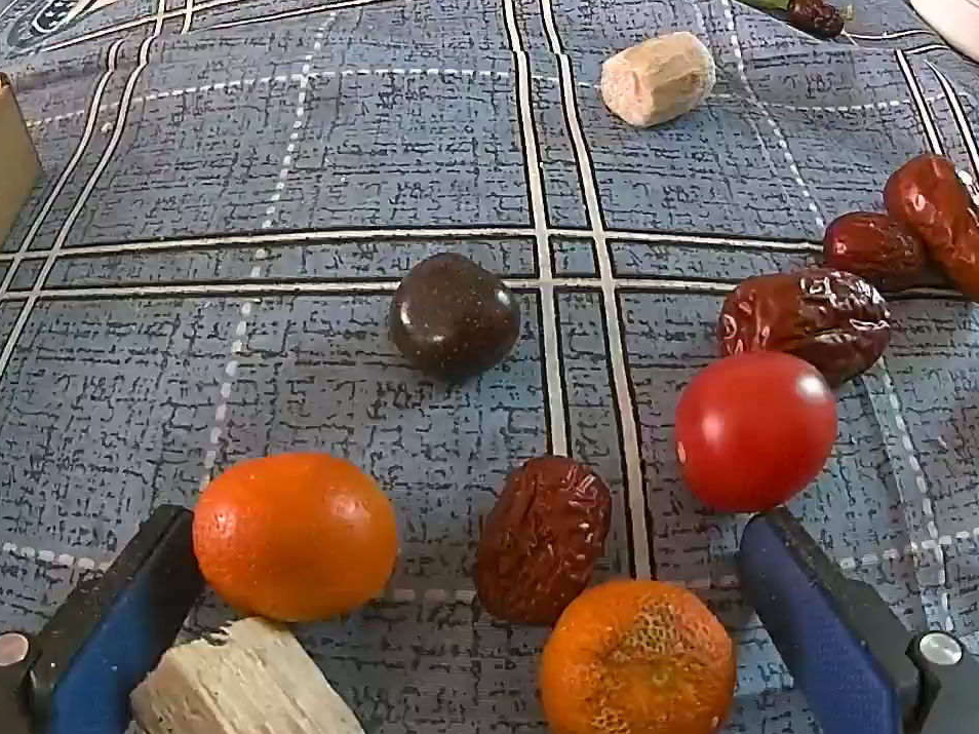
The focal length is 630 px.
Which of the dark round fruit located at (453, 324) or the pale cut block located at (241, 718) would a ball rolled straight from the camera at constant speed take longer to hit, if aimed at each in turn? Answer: the dark round fruit
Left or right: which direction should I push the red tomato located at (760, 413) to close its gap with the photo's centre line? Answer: left
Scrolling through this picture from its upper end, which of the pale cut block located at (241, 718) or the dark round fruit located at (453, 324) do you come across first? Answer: the dark round fruit
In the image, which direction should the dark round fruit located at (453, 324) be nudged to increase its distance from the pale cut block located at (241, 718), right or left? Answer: right
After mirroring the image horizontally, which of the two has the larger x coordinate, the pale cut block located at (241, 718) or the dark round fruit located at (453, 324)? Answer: the pale cut block
